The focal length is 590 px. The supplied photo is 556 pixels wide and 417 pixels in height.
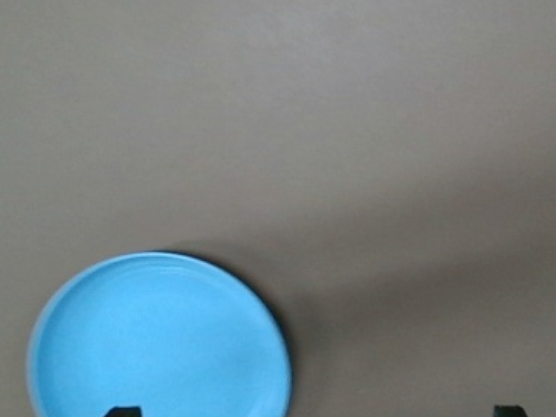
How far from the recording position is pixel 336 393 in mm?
483

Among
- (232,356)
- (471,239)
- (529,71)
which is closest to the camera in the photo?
(529,71)

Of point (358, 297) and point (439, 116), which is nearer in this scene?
point (439, 116)

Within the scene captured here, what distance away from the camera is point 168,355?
0.488 metres

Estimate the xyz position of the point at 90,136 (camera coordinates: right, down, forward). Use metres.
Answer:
(-0.140, -0.055, 0.471)

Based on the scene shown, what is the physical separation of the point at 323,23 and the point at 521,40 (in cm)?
14.9

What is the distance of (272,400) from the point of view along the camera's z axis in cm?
47.2

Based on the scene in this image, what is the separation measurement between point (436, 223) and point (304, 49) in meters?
0.166

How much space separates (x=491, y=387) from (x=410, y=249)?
0.134 metres

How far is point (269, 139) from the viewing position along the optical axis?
454 millimetres

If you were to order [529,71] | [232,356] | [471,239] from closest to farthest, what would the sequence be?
[529,71], [471,239], [232,356]

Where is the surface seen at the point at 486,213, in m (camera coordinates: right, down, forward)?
(0.162, 0.004, 0.443)

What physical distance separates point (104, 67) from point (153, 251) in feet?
0.472

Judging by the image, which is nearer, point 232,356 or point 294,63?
point 294,63

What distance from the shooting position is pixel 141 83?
1.504 ft

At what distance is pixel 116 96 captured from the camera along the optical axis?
463mm

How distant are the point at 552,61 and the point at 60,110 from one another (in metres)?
0.373

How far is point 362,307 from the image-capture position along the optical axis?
46.8cm

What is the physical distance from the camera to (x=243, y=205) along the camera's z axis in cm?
46.6

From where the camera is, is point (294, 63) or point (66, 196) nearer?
point (294, 63)

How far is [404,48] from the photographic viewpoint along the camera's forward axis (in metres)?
0.430

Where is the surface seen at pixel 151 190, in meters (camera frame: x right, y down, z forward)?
(-0.095, -0.014, 0.472)

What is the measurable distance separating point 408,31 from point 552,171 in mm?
154
